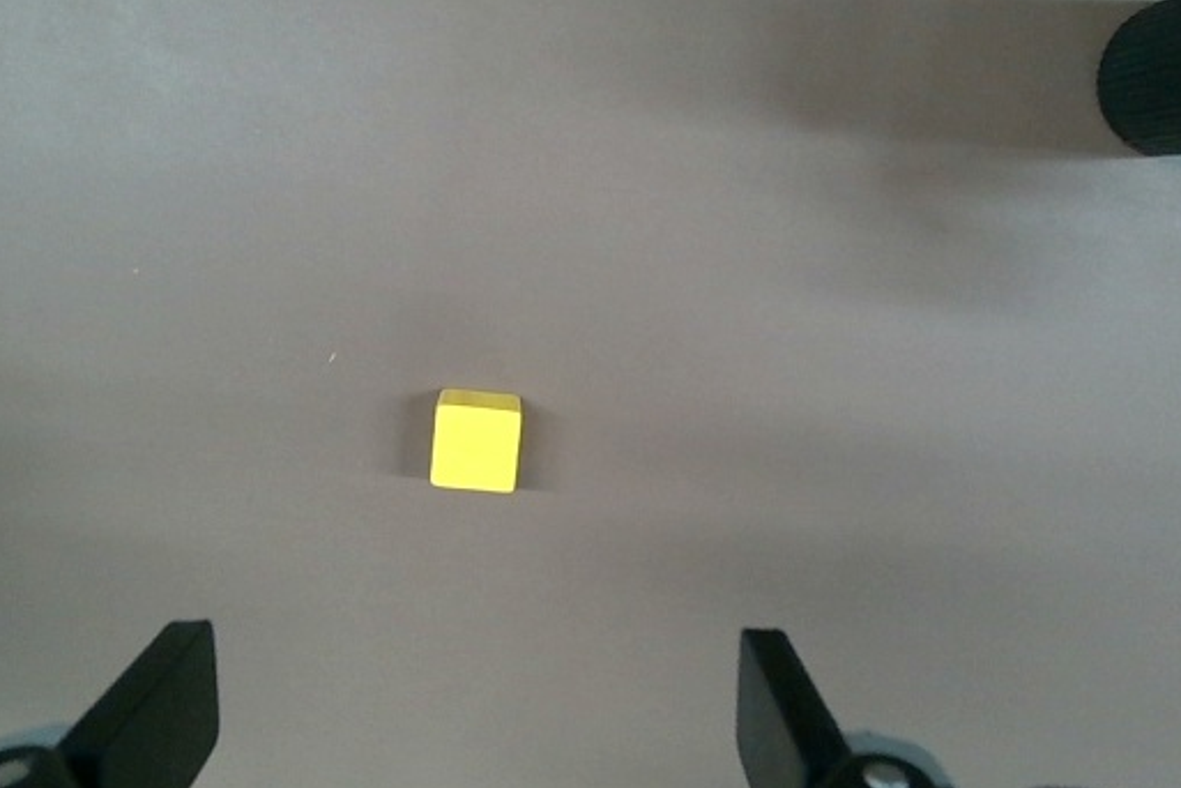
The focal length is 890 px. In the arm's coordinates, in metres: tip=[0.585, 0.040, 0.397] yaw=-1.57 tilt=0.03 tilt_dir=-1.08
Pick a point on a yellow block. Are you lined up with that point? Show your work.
Yellow block: at (475, 448)
Spot straight below the gripper: (502, 358)
Offset right in the picture ≈ -0.016 m
Offset up in the picture ≈ -0.045 m
Picture right, in the arm's axes = (cos(yaw), sin(yaw)) = (cos(-1.57), sin(-1.57)) = (0.001, -1.000)
Picture up, in the arm's axes = (-sin(yaw), cos(yaw)) = (1.000, 0.001)
Move = offset right × picture right + offset up × picture up = -0.016 × (0.001, -1.000) + (-0.045) × (1.000, 0.001) = (-0.045, 0.016) m
Goal = tip + move = (0.585, 0.040) + (-0.045, 0.016) = (0.540, 0.056) m
Distance to move = √((-0.045)² + 0.016²) = 0.048 m
Lined up (within 0.02 m)? 0.048 ≥ 0.02, so no
